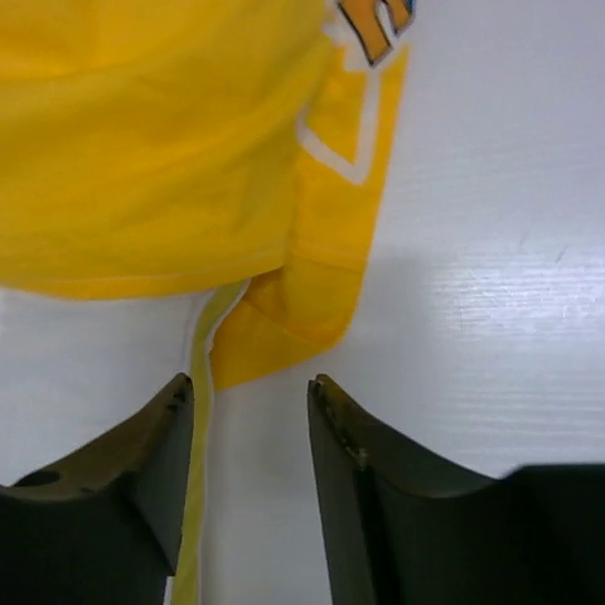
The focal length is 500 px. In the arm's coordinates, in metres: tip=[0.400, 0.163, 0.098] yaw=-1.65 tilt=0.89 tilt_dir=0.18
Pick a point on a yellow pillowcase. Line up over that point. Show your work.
Yellow pillowcase: pixel (67, 148)
Where the gripper would land: (317, 352)
Gap right in the image ≈ -0.094 m
Gap up in the image ≈ 0.093 m
Image right, in the arm's axes = (cos(yaw), sin(yaw)) = (cos(-1.65), sin(-1.65)) = (-0.079, -0.997)
Image up, in the arm's axes = (-sin(yaw), cos(yaw)) = (0.997, -0.079)
Move = gap right · image right + gap up · image up = -0.094 · (-0.079, -0.997) + 0.093 · (0.997, -0.079) = (0.100, 0.086) m
Target = tip + move = (0.400, 0.163) + (0.100, 0.086) = (0.500, 0.249) m
Length of the move = √(0.100² + 0.086²) = 0.132 m
Already lined up (within 0.02 m)? 0.132 ≥ 0.02, so no
